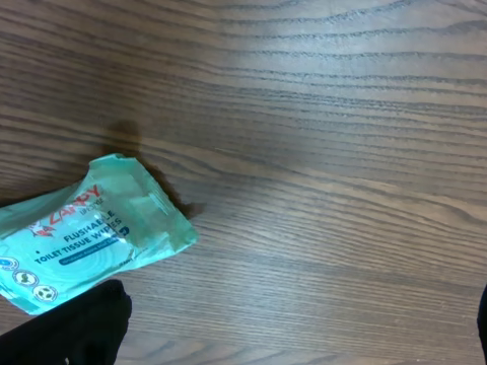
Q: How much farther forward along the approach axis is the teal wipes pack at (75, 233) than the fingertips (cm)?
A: about 8.3 cm
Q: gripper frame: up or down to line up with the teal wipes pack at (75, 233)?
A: down
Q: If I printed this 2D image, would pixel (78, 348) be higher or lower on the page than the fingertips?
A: lower
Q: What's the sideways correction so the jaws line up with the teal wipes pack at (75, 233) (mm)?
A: left 120 mm
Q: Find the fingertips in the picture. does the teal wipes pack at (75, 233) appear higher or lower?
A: higher
